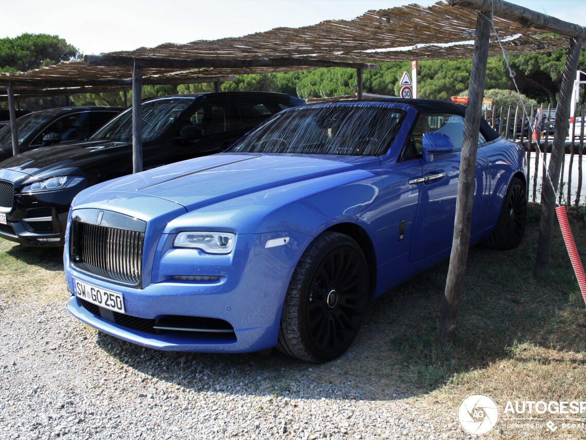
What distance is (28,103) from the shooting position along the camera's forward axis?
2415 cm

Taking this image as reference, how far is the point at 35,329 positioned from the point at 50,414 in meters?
1.31

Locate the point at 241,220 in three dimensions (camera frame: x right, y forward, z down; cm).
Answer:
(-27, 275, 0)

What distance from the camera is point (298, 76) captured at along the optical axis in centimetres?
3666

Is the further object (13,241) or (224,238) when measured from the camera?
(13,241)

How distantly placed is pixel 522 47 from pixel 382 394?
187 inches

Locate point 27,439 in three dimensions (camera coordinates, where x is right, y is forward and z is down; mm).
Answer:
(-1318, 2552, 1090)

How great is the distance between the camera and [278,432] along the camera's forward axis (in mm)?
2554

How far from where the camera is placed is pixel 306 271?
2.89 metres

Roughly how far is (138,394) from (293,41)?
12.2 ft

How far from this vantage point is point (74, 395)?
9.62 ft

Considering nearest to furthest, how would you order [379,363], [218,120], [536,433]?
1. [536,433]
2. [379,363]
3. [218,120]

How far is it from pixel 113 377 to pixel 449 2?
9.66 ft

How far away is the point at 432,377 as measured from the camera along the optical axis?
9.75 ft

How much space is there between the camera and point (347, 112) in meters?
4.34

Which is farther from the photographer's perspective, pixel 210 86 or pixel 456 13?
pixel 210 86

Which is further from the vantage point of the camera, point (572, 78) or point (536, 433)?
point (572, 78)

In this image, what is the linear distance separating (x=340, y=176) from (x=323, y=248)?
0.60 metres

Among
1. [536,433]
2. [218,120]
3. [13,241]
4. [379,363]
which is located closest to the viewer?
[536,433]

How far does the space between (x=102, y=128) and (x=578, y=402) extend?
6290 millimetres

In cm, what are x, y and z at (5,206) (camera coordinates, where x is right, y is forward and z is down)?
(-317, 568, -15)

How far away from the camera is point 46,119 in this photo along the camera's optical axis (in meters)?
8.64

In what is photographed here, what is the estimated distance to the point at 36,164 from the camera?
5801 mm
